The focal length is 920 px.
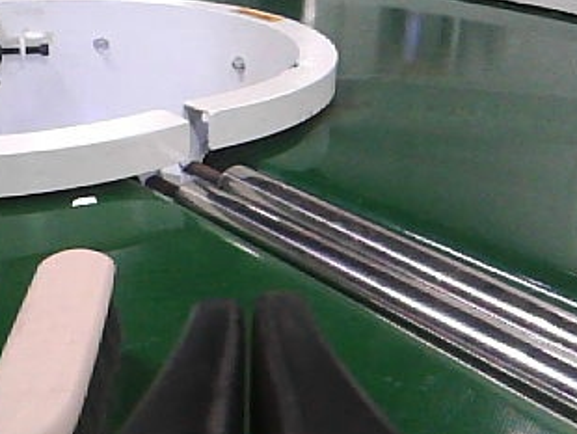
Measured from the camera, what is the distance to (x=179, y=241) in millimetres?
594

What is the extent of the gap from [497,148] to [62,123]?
23.60 inches

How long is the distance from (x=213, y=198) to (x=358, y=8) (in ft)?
2.523

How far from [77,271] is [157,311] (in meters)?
0.096

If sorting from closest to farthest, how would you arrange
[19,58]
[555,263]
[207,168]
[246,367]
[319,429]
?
1. [319,429]
2. [246,367]
3. [555,263]
4. [207,168]
5. [19,58]

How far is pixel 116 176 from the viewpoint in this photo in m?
0.660

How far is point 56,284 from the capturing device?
415 millimetres

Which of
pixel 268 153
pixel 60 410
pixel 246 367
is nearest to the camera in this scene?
pixel 246 367

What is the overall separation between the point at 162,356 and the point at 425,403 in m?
0.131

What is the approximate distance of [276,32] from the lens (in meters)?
1.007

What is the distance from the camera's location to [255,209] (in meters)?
0.644

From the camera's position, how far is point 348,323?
0.509 meters

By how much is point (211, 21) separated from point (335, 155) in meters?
0.411

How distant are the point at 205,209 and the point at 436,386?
24.0 cm

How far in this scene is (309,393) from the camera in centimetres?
9.4

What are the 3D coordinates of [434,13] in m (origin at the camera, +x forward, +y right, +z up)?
(1.321, 0.211, 0.293)

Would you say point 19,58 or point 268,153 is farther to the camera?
point 19,58

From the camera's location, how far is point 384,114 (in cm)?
86.4

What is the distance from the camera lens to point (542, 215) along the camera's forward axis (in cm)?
66.0

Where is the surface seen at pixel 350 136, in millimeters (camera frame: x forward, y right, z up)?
(805, 55, 70)

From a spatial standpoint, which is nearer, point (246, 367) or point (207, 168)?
point (246, 367)

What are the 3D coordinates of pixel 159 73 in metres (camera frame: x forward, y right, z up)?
(1.139, -0.161, 0.180)

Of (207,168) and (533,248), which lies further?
(207,168)
